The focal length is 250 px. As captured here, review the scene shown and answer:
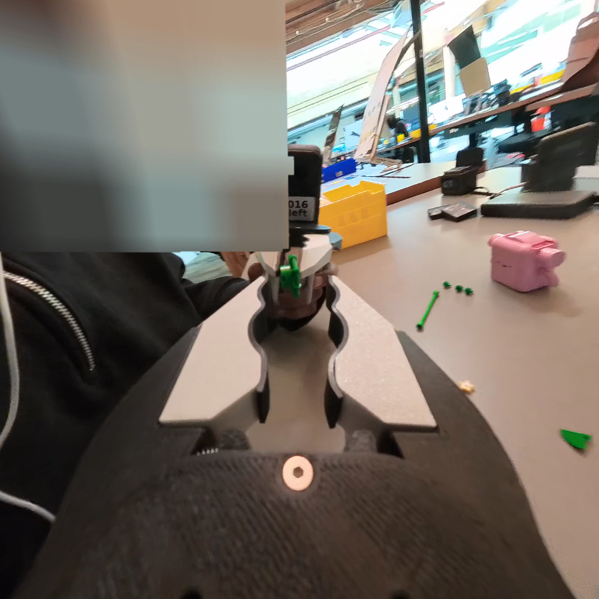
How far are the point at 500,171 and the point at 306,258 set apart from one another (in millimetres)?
791

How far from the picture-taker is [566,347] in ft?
0.635

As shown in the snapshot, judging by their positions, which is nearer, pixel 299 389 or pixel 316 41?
pixel 299 389

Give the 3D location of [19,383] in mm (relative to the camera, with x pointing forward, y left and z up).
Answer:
(144, 160, -48)

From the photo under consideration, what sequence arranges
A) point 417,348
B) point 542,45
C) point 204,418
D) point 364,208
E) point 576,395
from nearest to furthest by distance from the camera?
1. point 204,418
2. point 417,348
3. point 576,395
4. point 364,208
5. point 542,45

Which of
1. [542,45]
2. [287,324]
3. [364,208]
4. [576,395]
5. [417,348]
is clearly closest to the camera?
[417,348]

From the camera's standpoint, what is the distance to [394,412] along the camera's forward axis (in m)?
0.065

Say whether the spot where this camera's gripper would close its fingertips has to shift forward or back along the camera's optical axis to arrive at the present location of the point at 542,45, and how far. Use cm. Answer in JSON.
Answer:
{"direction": "forward", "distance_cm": 394.1}

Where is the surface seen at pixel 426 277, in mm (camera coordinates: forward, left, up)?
(345, -174, 30)

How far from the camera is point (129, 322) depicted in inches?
9.28

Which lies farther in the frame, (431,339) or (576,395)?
(431,339)

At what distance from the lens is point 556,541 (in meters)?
0.115

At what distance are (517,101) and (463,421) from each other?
268.5 cm

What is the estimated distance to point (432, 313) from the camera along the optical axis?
277 mm

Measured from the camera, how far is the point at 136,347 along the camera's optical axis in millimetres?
231

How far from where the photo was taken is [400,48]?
100.7 centimetres

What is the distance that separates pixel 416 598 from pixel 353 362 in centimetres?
4.9

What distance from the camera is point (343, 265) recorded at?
0.473 meters

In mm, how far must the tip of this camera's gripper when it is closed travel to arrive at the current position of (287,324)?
167

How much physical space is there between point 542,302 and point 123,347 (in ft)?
1.271

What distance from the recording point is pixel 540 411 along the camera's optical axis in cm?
16.2

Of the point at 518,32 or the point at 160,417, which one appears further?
the point at 518,32

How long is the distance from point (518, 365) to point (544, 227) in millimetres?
286

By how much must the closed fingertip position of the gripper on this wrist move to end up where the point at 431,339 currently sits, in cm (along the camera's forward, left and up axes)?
(9.2, -12.8, -5.4)

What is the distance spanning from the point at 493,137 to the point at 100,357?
15.361 ft

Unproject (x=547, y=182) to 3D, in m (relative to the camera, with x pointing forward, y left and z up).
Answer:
(0.476, -0.469, 0.221)

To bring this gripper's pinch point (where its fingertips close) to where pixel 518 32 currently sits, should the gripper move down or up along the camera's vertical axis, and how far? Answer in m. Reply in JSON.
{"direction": "up", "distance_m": 4.510}
